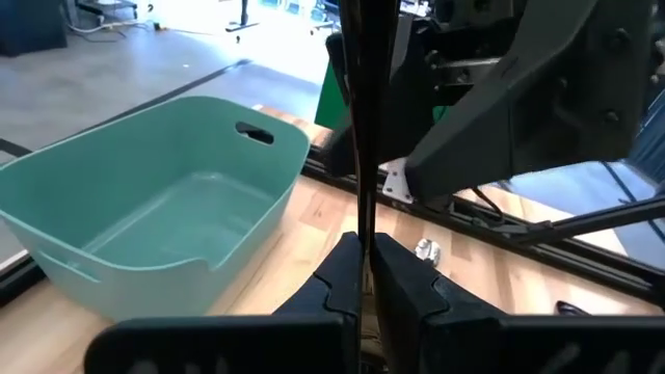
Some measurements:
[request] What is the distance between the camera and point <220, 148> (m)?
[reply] 0.474 m
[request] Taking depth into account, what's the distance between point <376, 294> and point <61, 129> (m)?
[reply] 2.310 m
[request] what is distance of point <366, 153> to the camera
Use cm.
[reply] 8.0 cm
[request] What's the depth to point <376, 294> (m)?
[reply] 0.092 m
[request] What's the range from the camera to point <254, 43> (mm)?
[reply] 3658 mm
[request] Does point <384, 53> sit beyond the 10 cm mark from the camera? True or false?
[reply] False
